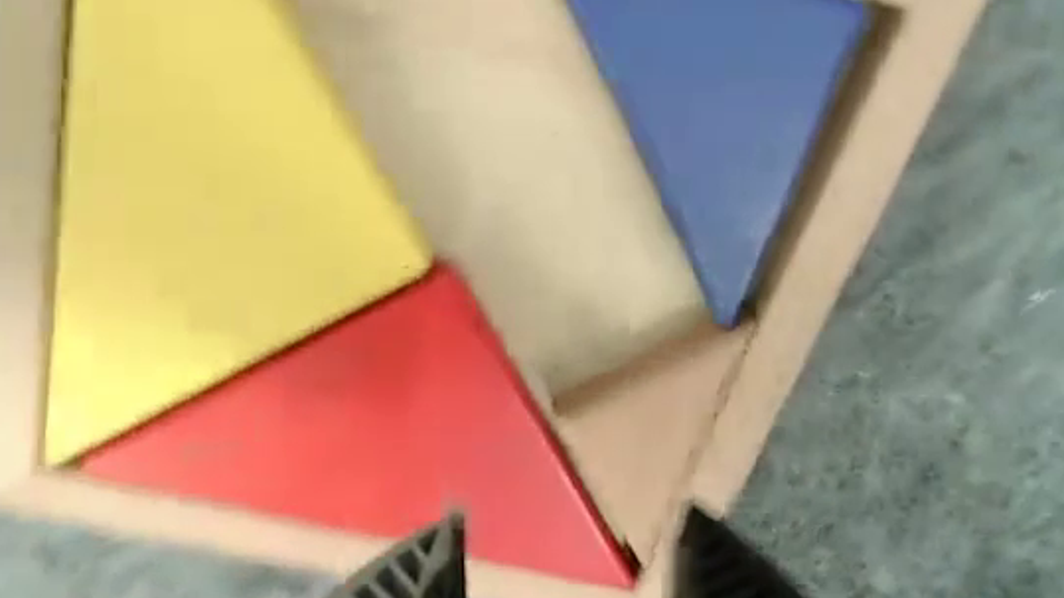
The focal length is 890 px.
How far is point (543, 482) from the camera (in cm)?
15.1
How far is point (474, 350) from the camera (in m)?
0.137
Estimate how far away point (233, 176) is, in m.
0.122
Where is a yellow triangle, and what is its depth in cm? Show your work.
Position in the image: (231, 218)
Opposite edges: (61, 202), (412, 224)
Size in pixels = sqrt((412 - 61)**2 + (224 - 202)**2) = 352 px
Real size ~ 4.7 cm
Depth = focal length * real size / size in pixels = 890 * 4.7 / 352 = 11.9 cm
